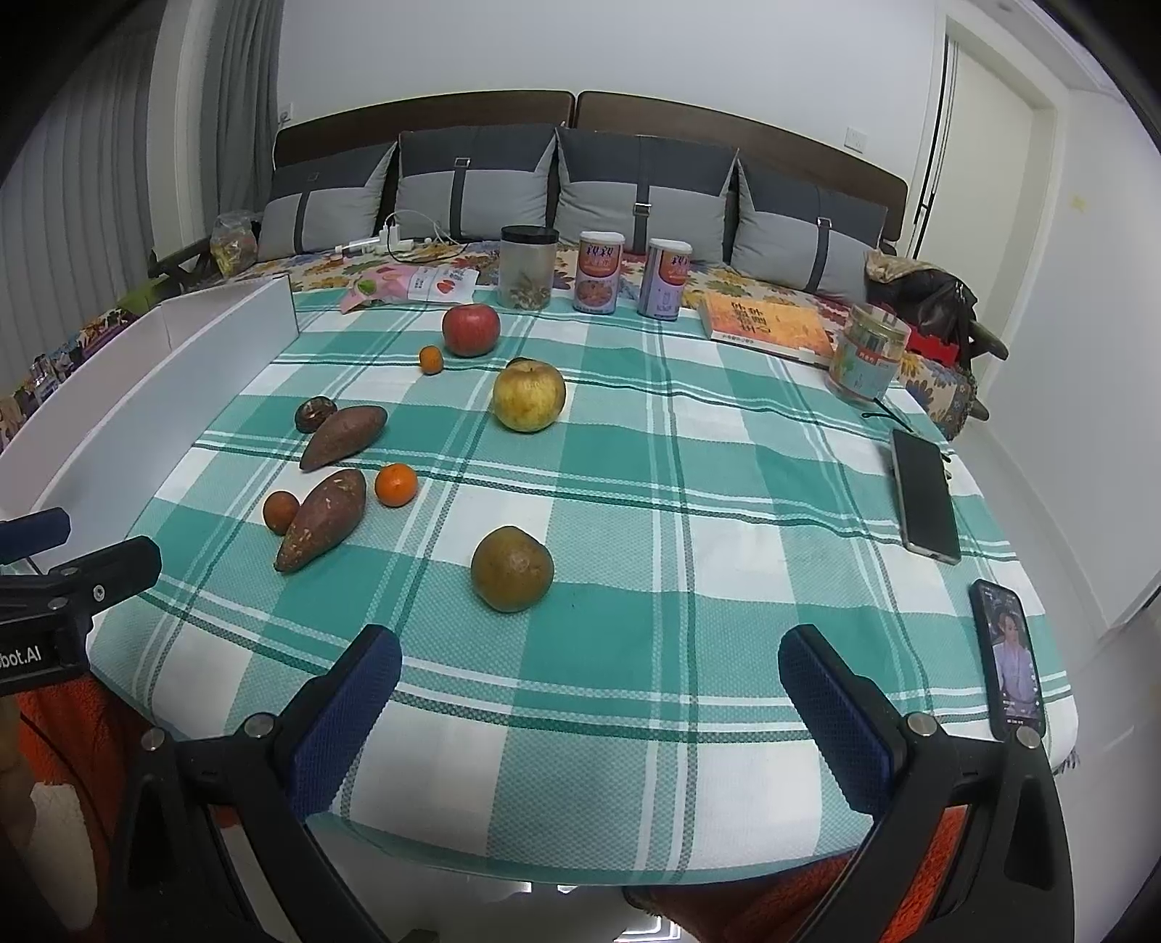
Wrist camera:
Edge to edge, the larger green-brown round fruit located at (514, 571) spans 4.6 cm.
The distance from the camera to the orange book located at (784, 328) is 61.5 cm.
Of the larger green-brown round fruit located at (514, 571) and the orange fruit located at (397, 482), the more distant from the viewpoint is the orange fruit.
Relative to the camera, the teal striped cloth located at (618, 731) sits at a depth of 21.5 cm.
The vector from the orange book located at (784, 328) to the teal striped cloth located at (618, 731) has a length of 62.9 cm.
